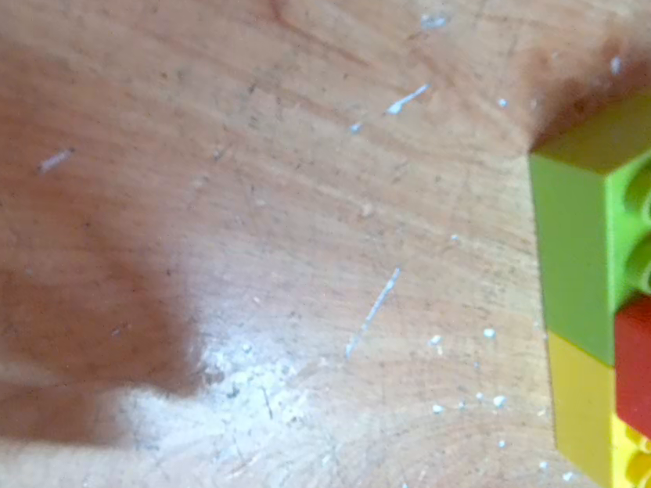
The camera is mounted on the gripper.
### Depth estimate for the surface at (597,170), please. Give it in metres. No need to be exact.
Around 0.12 metres.

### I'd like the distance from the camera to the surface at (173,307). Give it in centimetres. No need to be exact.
10 centimetres, roughly.

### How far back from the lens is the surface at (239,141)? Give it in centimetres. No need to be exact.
About 10 centimetres from the camera.

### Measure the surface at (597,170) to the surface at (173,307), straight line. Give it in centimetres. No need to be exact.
Somewhere around 9 centimetres.

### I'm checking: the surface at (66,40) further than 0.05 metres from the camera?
Yep

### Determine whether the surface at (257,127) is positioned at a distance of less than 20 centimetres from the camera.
Yep

